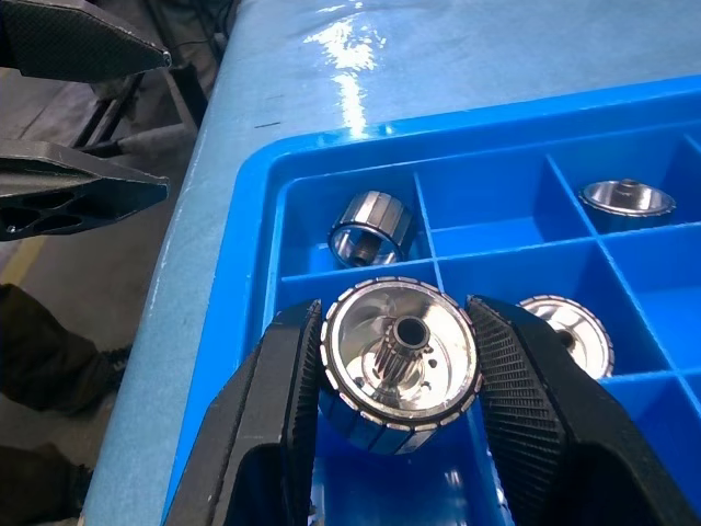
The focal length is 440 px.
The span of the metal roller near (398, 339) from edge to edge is 3.2 cm.
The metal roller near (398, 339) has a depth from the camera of 8.5 cm.
